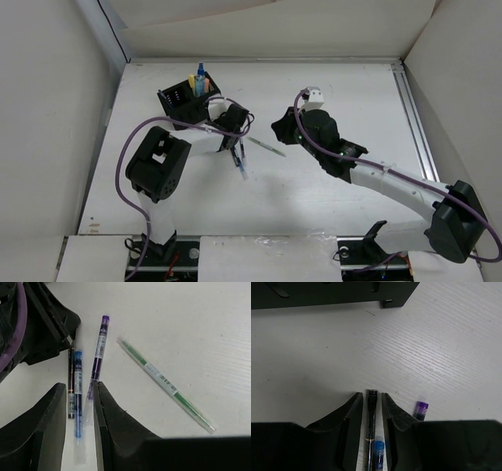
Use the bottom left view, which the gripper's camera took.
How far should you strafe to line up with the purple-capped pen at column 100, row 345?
Right by 2.0 cm
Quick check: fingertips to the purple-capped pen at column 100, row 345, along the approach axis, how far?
16.6 cm
